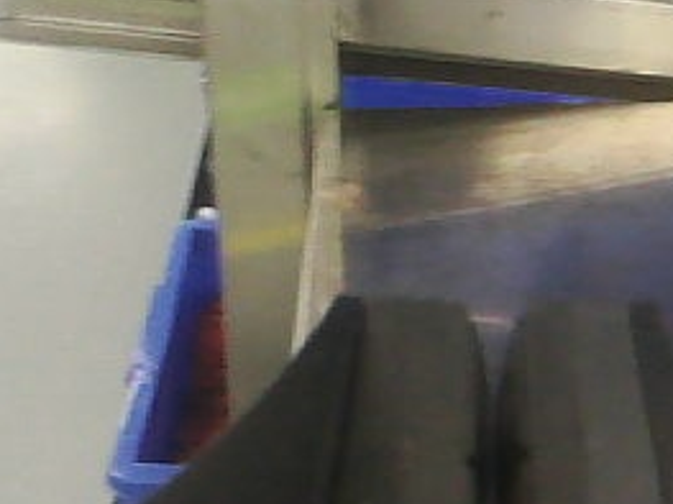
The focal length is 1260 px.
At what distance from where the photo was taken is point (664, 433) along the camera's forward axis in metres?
0.09

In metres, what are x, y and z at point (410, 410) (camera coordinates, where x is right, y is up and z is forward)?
(0.006, -0.012, 0.097)

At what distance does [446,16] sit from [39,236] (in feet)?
4.96

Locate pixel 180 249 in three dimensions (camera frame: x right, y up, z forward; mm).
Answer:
(-124, 3, 1040)

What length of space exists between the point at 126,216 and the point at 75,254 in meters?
0.13

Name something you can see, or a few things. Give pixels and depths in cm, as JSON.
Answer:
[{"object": "small blue bin", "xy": [167, 382], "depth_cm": 98.8}]

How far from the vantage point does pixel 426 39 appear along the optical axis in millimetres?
608

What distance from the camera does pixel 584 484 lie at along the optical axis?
0.290 ft

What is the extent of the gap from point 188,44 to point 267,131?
69 mm

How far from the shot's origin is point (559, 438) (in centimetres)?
9.4

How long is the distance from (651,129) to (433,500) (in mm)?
526

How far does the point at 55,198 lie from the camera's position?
2142 millimetres

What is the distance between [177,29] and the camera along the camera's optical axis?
64.3 centimetres

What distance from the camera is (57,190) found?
216.1 centimetres

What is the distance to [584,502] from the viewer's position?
86 mm
